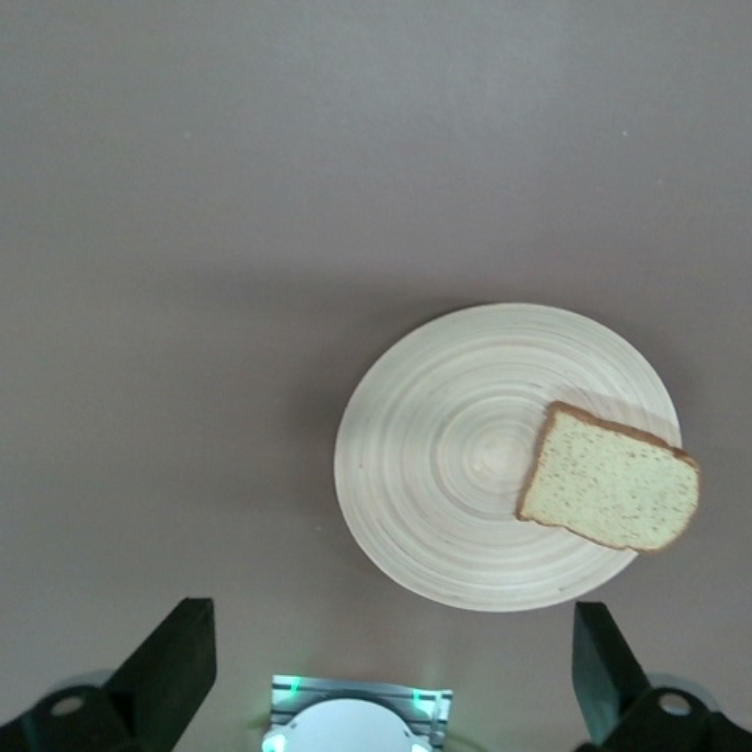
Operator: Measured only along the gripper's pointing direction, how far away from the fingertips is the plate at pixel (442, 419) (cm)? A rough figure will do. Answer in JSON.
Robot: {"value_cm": 37}
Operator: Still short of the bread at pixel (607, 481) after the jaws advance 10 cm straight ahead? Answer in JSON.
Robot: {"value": true}
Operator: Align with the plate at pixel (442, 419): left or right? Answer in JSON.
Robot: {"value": "right"}
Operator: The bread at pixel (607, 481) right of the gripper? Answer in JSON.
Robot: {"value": true}
